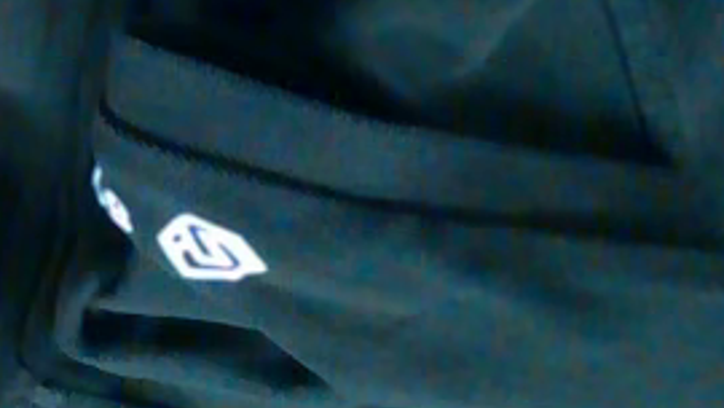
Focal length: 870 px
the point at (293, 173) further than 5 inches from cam Yep
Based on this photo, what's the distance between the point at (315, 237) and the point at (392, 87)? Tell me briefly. Straight line: 1.4 inches.
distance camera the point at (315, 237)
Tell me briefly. It's roughly 6.7 inches from the lens.
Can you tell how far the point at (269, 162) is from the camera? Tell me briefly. Around 6.5 inches.
